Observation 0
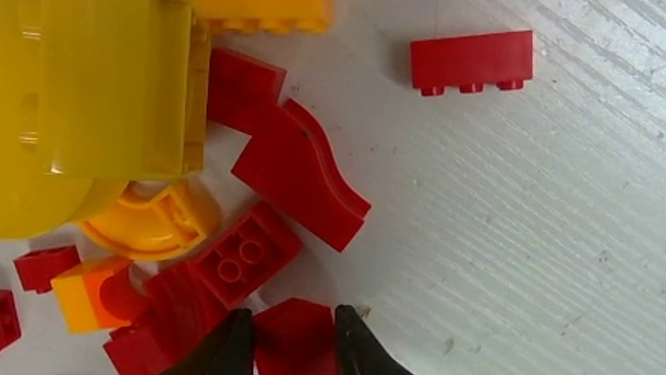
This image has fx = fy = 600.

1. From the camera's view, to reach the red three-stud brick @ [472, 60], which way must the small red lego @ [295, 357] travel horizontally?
Right.
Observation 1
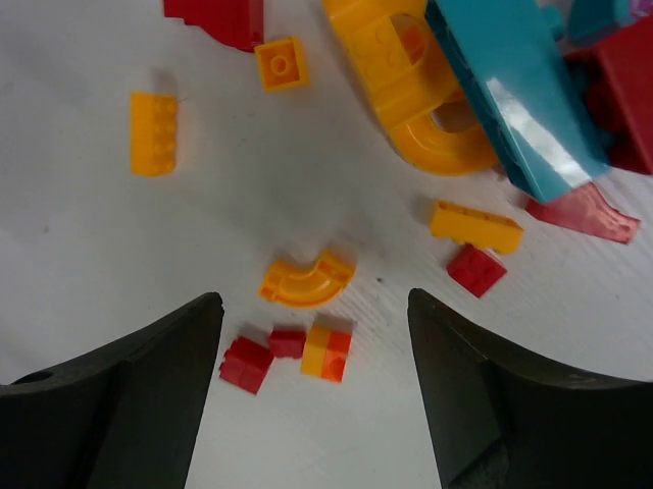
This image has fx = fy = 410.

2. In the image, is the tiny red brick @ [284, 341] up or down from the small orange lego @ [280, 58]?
Down.
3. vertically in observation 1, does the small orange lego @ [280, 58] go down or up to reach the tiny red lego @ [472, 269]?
Down.
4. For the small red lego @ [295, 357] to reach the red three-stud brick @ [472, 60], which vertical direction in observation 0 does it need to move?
Up.
